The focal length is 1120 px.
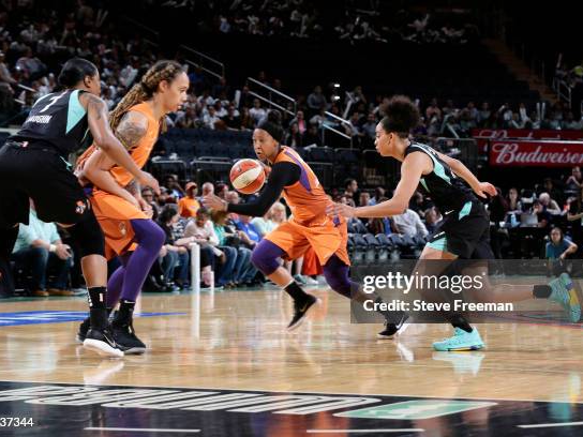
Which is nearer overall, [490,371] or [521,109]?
[490,371]

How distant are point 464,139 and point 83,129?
18541 mm

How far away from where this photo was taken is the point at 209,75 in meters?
26.6

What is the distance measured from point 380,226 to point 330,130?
5.03 meters

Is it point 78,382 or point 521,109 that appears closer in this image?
point 78,382

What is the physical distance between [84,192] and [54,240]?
7156 millimetres

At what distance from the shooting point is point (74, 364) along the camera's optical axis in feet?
20.5

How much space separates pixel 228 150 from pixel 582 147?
8616 mm

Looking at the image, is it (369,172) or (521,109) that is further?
(521,109)

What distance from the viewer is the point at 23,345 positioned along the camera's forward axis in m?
7.43

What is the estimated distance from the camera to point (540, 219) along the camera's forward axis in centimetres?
2145

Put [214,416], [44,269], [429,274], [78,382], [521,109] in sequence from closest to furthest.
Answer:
[214,416] < [78,382] < [429,274] < [44,269] < [521,109]

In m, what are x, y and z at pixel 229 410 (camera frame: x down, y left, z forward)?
(0.77, 0.25, 4.49)

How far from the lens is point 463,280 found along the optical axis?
27.1ft

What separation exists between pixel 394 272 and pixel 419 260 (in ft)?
29.8

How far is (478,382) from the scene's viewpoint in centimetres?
544

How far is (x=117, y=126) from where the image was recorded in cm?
711

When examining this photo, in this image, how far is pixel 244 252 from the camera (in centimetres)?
1642

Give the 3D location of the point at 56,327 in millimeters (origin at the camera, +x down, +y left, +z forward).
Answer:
(877, 1896, 9008)

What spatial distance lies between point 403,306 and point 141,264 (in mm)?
2354

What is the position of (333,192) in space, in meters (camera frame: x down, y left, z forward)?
(-0.46, -0.75, 19.75)

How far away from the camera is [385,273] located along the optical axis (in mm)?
17031

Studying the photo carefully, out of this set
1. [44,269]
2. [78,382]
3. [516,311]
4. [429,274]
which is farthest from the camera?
[44,269]
